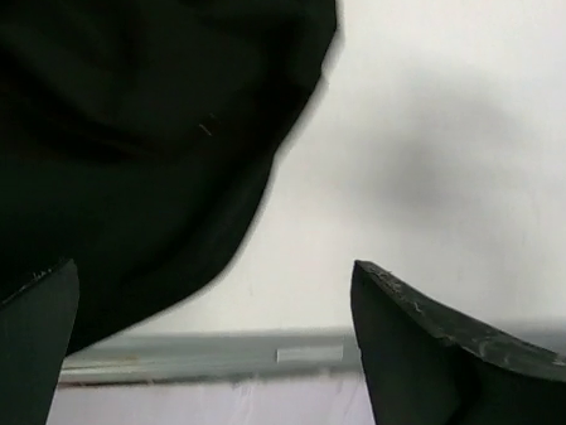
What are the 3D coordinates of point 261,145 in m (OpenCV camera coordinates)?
(-0.015, -0.046, 0.343)

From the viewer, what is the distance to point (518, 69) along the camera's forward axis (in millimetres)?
490

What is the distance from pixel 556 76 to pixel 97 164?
45.7 centimetres

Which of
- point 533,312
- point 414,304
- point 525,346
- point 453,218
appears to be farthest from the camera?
point 533,312

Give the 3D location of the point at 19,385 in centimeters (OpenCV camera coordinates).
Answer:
(-5.9, 3.9, 10.4)

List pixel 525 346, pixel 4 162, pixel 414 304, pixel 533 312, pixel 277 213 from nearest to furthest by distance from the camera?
pixel 525 346 < pixel 414 304 < pixel 4 162 < pixel 277 213 < pixel 533 312

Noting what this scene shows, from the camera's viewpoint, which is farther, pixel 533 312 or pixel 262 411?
pixel 533 312

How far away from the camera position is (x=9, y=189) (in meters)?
0.28

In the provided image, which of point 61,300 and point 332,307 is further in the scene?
point 332,307

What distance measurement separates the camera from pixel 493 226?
1.718 feet

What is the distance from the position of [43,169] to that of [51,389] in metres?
0.20

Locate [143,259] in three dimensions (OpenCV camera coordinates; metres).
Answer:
(-0.095, 0.032, 0.329)

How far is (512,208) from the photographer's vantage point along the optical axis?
1.746ft

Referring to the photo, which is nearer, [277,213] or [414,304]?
[414,304]

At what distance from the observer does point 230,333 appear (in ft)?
1.28

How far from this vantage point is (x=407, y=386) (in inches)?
4.13

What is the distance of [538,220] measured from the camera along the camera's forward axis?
1.839 ft

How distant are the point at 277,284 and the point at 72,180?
0.606ft

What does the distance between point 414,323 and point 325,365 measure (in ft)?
1.22

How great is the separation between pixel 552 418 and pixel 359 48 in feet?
1.21

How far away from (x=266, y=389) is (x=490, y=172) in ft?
0.98

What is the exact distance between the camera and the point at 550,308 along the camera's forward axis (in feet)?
2.01

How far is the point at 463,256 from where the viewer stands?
0.51 m
